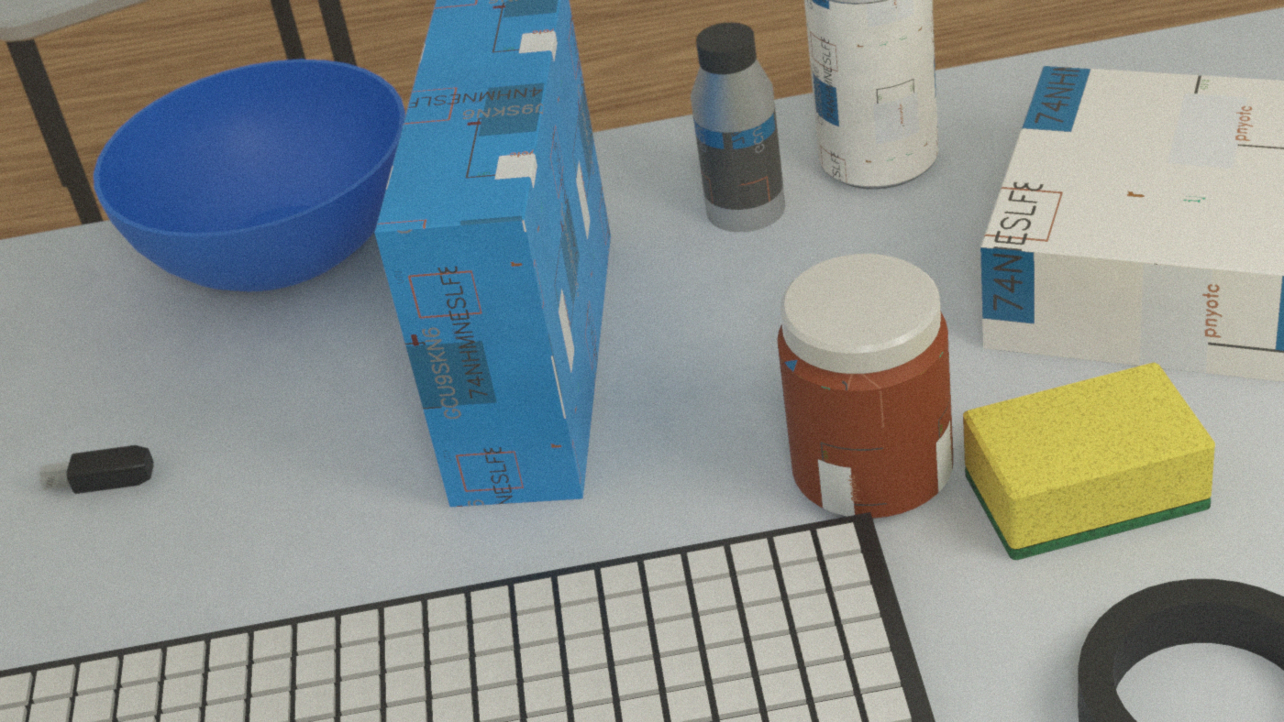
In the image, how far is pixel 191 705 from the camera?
31.77 inches

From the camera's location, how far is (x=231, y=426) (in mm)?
971

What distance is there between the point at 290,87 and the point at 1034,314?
1.501 ft

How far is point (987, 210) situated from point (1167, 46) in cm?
18.9

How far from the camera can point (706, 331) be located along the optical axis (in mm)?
979

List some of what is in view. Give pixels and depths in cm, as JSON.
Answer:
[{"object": "box", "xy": [500, 250], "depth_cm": 80.4}, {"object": "bottle", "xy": [736, 131], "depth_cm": 99.9}]

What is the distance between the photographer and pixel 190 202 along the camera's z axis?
3.616 ft

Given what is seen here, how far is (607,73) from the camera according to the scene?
2.946m

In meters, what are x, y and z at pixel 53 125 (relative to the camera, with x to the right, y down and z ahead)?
(-0.739, -0.297, 2.426)

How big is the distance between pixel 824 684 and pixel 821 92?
378 millimetres

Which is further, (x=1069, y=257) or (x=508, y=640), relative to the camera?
(x=1069, y=257)

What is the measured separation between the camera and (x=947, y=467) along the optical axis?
33.85 inches

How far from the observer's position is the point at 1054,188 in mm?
926

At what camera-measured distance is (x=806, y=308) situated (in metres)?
0.820

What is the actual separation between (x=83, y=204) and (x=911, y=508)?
1874mm

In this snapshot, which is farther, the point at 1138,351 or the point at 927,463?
the point at 1138,351

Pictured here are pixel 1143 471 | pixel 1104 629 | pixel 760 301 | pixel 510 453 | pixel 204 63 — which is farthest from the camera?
pixel 204 63

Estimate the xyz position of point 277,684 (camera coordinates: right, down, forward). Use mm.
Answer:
(-153, 136, 808)
